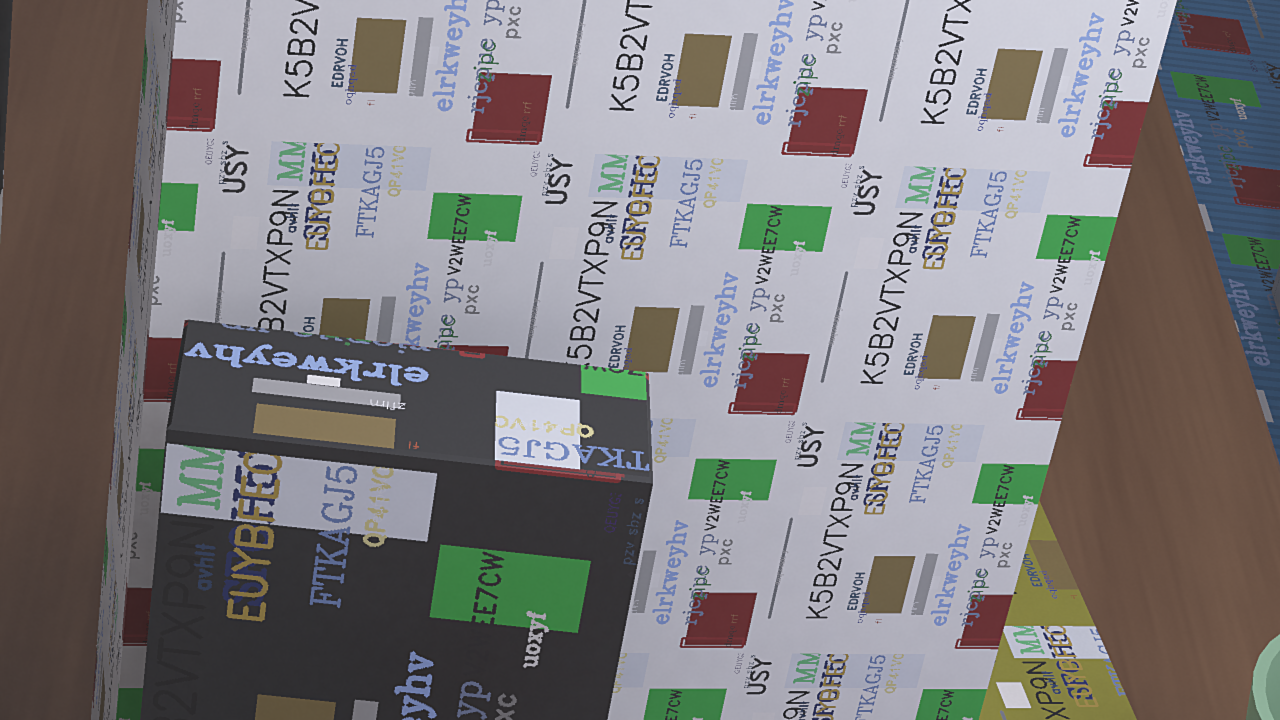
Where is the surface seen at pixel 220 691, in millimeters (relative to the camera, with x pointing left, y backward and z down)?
(81, -639, 64)

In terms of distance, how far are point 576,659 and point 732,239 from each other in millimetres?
90

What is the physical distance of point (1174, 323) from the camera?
105.5 centimetres

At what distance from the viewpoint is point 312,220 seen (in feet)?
2.095

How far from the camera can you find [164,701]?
0.640 m

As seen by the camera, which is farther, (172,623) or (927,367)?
(927,367)

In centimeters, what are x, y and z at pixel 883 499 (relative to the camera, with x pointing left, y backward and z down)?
(-5.2, -70.4, 3.0)

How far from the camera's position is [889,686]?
2.415 ft

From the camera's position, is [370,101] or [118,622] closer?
[370,101]

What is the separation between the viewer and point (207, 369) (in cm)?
62.0

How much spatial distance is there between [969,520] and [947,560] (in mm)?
11

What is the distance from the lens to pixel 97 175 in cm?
103.0

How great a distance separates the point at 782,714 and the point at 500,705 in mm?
111

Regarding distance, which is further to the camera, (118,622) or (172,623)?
(118,622)

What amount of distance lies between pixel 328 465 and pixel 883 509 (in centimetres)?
14.7

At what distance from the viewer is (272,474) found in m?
0.610

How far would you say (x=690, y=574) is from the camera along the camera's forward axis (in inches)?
27.83

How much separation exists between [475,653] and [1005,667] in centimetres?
25.9

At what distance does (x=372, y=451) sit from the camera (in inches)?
23.92

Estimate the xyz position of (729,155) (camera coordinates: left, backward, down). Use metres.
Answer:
(-0.017, -0.647, -0.040)

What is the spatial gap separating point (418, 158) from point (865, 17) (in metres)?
0.090

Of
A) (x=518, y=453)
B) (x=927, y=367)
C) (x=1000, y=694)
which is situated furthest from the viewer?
(x=1000, y=694)

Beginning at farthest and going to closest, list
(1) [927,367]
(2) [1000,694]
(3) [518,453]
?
1. (2) [1000,694]
2. (1) [927,367]
3. (3) [518,453]
